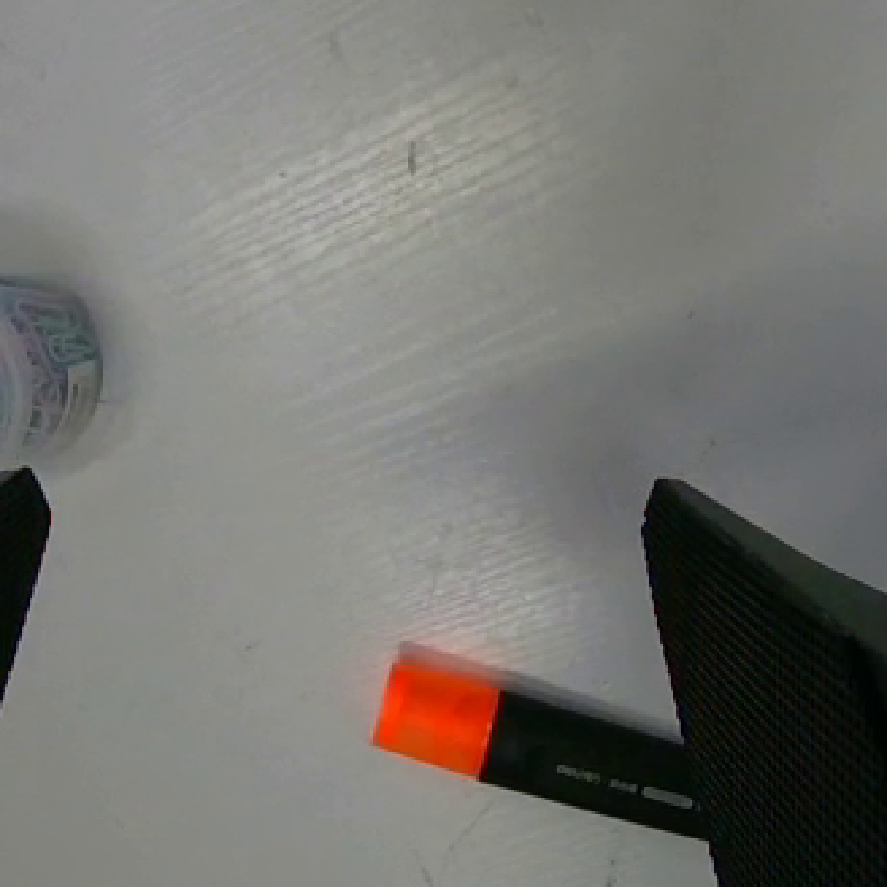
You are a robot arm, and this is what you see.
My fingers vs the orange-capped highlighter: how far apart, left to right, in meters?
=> Right 0.048 meters
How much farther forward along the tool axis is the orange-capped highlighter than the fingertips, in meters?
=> ~0.026 meters
